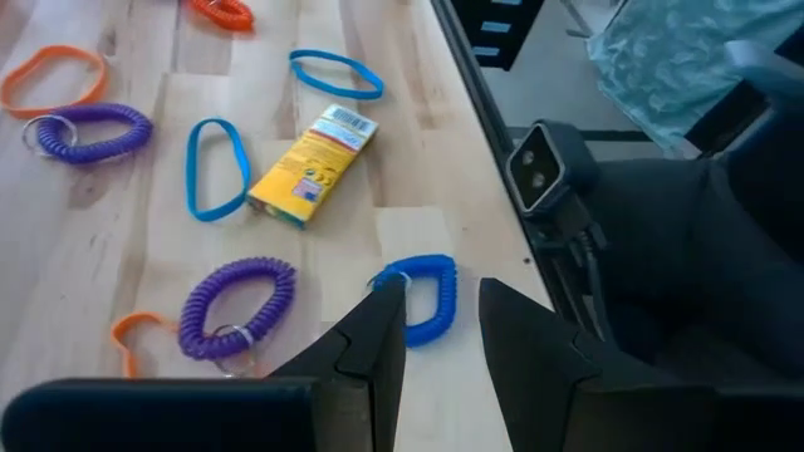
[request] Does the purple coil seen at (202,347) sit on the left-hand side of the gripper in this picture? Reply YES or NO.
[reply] YES
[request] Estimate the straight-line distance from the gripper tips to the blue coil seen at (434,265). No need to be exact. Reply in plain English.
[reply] The distance separating the blue coil seen at (434,265) from the fingertips is 12 cm.
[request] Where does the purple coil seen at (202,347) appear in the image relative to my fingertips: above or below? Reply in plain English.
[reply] The purple coil seen at (202,347) appears below the fingertips in the image.
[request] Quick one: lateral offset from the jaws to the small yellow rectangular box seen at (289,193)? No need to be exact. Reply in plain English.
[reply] The arm's lateral step to align the jaws with the small yellow rectangular box is 7 cm left.
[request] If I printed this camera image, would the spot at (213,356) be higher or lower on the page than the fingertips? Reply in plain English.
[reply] The spot at (213,356) is lower in the camera image.
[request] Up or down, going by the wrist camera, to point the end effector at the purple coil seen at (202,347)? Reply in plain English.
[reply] For the jaws to point directly at the purple coil seen at (202,347), the camera frame direction is down.
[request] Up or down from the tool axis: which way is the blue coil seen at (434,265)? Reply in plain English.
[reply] To aim directly at the blue coil seen at (434,265), the end effector must shift, in its own frame, down.
